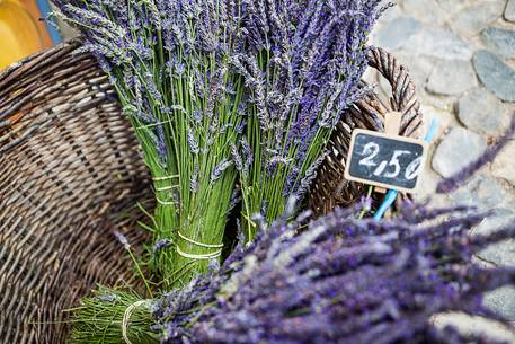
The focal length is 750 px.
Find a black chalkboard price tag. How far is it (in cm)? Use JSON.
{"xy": [384, 160], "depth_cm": 70.5}
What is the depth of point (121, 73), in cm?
82.1
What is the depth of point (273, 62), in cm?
74.6
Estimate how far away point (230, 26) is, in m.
0.758
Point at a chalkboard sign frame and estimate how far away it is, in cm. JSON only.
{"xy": [388, 138], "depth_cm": 70.1}
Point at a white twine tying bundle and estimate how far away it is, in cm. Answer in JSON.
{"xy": [200, 245], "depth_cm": 81.1}
